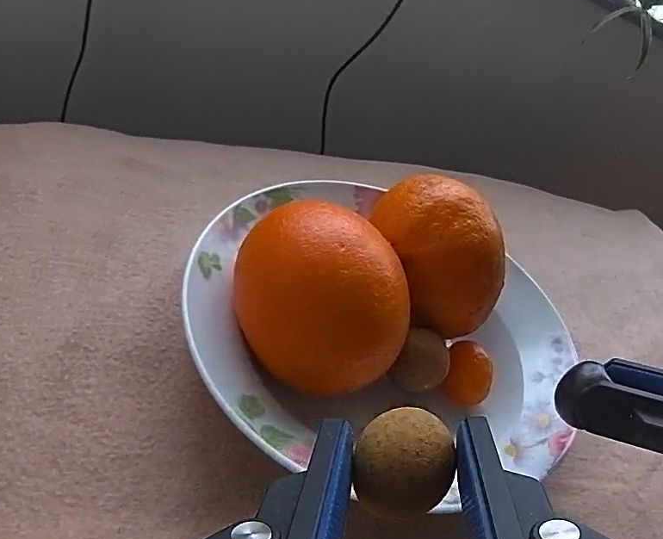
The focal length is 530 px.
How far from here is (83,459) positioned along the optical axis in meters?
0.163

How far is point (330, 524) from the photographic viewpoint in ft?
0.276

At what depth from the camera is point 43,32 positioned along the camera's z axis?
14.19 inches

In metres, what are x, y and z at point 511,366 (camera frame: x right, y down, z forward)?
(0.085, 0.046, 0.239)

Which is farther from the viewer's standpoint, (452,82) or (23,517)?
(452,82)

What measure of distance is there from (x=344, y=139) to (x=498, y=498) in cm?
45.6

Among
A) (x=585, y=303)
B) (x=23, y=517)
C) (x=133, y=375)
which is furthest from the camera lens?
(x=585, y=303)

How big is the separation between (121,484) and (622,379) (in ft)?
0.609

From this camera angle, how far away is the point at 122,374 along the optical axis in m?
0.193

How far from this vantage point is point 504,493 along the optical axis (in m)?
0.085

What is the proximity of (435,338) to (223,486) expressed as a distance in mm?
103

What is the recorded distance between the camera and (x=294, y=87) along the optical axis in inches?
17.97

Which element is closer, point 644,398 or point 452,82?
point 644,398

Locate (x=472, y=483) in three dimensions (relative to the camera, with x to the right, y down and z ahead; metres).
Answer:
(0.026, 0.040, 0.092)

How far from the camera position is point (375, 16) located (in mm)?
429

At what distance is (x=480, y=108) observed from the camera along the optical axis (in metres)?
0.521

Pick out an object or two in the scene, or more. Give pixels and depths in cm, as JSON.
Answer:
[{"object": "small brown fruit", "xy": [403, 462], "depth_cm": 11.2}, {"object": "worktop", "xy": [11, 259], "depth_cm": 21.3}, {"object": "plate", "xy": [209, 275], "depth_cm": 20.8}]

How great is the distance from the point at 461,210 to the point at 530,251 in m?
0.166
